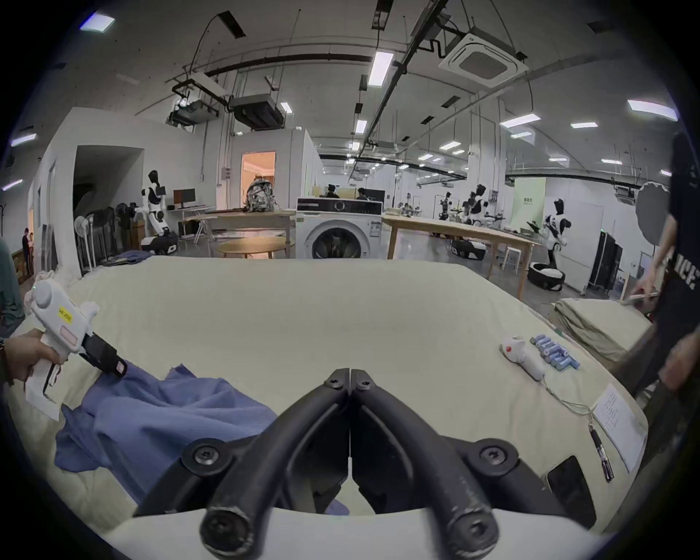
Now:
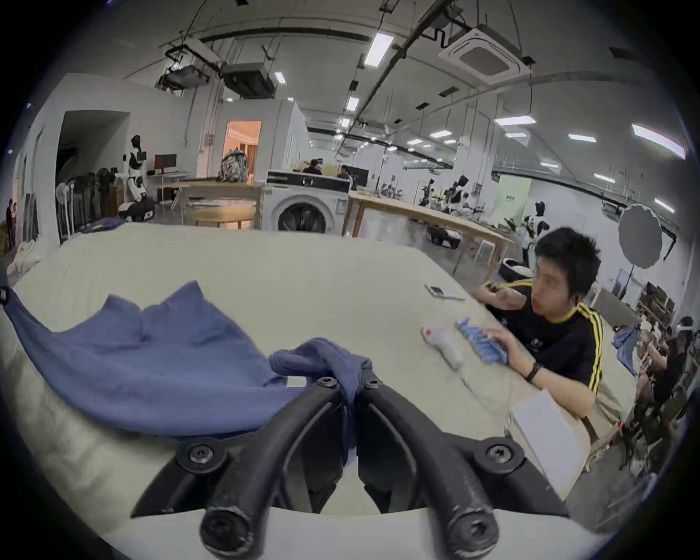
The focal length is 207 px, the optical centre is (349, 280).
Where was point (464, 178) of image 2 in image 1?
[481, 187]
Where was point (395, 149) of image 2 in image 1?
[406, 167]
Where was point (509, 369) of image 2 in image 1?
[579, 371]
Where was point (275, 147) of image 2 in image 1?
[291, 176]
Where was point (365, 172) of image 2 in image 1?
[382, 193]
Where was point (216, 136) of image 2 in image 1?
[232, 169]
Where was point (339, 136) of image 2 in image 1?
[351, 160]
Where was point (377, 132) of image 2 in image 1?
[387, 152]
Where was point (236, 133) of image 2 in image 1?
[251, 166]
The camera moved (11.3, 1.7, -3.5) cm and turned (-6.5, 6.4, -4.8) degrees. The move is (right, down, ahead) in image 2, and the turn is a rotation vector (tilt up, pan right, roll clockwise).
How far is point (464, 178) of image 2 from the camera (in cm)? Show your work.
Match in image 1: (481, 187)
Lens distortion: too large to triangulate
Depth ≈ 342.0 cm
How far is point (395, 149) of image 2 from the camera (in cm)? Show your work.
Match in image 1: (406, 167)
Lens distortion: too large to triangulate
Depth ≈ 651.9 cm
